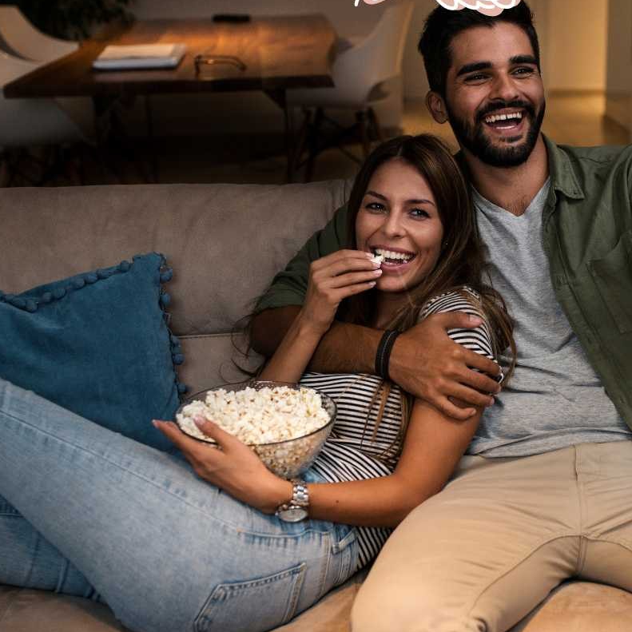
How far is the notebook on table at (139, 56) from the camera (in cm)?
354.1
